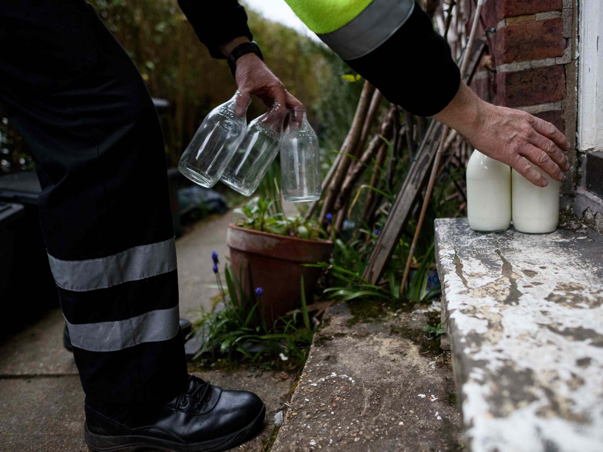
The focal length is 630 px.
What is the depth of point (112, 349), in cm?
95.4
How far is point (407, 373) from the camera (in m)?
1.003
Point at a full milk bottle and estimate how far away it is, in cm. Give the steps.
Pixel: (488, 193)
Edges: (482, 153), (491, 231)
Apparent span = √((491 - 482)² + (231 - 153)²) = 79 px
Physical span ≈ 13.3 cm
Distance from the camera = focal length · physical span / apparent span = 630 · 13.3 / 79 = 106.1 cm
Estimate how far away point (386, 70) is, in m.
0.858
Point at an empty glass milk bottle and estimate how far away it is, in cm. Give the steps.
Pixel: (215, 141)
Edges: (192, 180), (244, 94)
Apparent span = √((244 - 192)² + (180 - 94)²) = 100 px
Physical span ≈ 19.1 cm
Distance from the camera = focal length · physical span / apparent span = 630 · 19.1 / 100 = 120.3 cm
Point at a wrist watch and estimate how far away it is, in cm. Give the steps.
Pixel: (242, 52)
Edges: (228, 63), (257, 44)
Apparent span = √((257 - 228)² + (63 - 44)²) = 35 px
Physical span ≈ 6.3 cm
Distance from the camera = focal length · physical span / apparent span = 630 · 6.3 / 35 = 113.4 cm
